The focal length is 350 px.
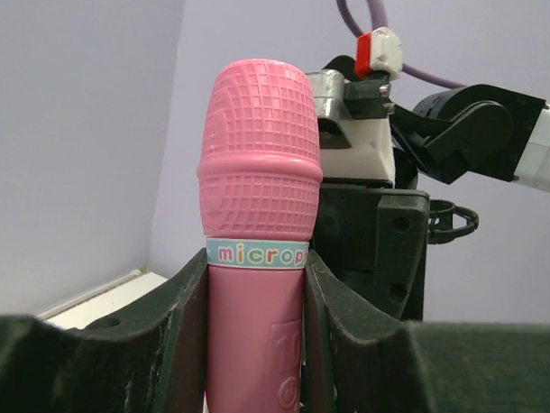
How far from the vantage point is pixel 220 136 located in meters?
0.110

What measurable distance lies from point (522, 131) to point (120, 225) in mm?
717

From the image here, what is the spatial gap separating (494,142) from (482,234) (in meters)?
0.457

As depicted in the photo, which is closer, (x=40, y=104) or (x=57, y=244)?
(x=40, y=104)

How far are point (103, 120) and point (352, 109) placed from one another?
0.585 m

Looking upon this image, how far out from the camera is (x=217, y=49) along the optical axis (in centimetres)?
71.6

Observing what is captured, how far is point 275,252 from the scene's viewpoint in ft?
0.356

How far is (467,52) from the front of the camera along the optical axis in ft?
1.854

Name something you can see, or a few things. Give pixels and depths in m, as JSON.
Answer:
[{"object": "pink mic", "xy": [259, 156], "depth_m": 0.105}]

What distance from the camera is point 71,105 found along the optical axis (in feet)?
1.819

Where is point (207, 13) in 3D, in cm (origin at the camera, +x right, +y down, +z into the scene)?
(-13.5, -38.5, 70.9)

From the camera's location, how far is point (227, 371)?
10.9cm

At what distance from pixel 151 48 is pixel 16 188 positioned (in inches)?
13.89

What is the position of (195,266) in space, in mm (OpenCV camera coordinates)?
(-28, 21, 121)

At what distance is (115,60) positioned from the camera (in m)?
0.608

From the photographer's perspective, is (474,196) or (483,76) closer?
(483,76)

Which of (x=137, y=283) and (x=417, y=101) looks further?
(x=137, y=283)

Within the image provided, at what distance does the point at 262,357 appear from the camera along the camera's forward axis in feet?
0.353
